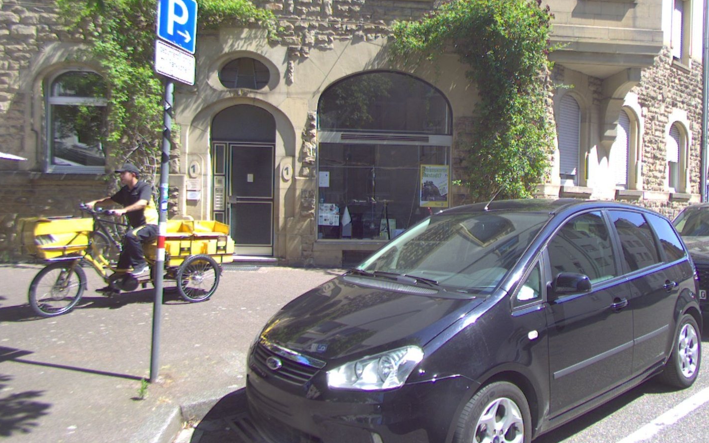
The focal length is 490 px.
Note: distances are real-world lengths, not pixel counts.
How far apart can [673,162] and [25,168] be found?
16880 millimetres

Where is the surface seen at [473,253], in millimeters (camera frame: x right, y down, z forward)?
(1152, 295, 4683)

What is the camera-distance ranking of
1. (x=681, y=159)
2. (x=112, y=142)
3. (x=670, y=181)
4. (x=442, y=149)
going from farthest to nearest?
(x=681, y=159)
(x=670, y=181)
(x=442, y=149)
(x=112, y=142)

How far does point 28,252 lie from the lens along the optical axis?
5606 mm

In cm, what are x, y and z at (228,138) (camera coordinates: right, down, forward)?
(-251, -162, 1005)

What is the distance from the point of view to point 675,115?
13.5m

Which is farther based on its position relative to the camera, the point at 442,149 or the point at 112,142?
the point at 442,149

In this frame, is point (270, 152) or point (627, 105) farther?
point (627, 105)

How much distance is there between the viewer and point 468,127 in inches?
389

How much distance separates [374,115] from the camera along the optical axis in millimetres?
14784

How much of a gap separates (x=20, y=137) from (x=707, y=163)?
18120 mm

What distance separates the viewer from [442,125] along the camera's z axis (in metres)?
11.8

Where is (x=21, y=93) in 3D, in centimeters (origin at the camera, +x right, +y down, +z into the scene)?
(-629, -234, 971)

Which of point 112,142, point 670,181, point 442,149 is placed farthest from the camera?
point 670,181

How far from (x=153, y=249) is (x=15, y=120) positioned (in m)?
5.52

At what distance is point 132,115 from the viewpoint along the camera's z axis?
381 inches

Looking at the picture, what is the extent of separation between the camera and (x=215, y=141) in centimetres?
999

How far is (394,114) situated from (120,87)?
769 centimetres

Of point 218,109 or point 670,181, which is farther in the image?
point 670,181

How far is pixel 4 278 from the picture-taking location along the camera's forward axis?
26.0ft

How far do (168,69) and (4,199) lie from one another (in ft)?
25.7

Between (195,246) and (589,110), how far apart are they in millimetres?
9096

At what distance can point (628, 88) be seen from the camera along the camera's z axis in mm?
11838
